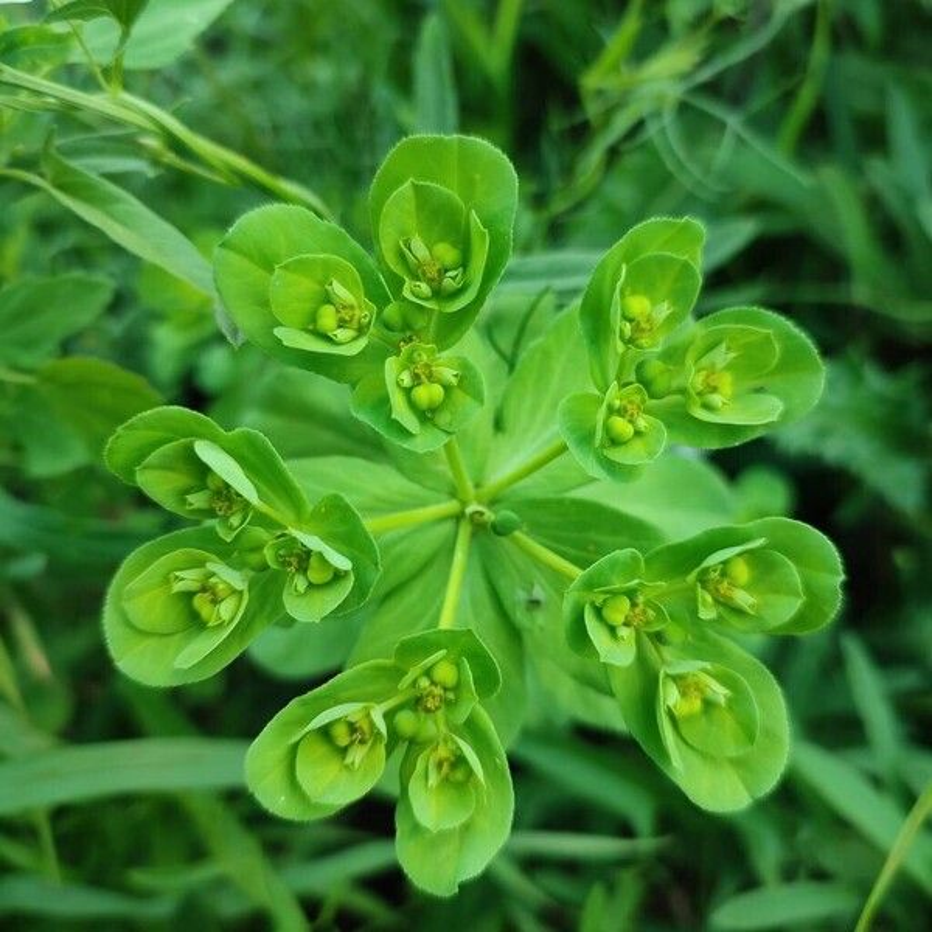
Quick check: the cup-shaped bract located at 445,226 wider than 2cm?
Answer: no
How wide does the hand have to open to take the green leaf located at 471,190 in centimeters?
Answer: Measured across, the green leaf located at 471,190 comes to 1.0cm.
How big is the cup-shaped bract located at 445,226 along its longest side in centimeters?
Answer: Taking its longest dimension, the cup-shaped bract located at 445,226 measures about 1.4cm.
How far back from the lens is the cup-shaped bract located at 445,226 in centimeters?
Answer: The cup-shaped bract located at 445,226 is at a depth of 12.4cm.
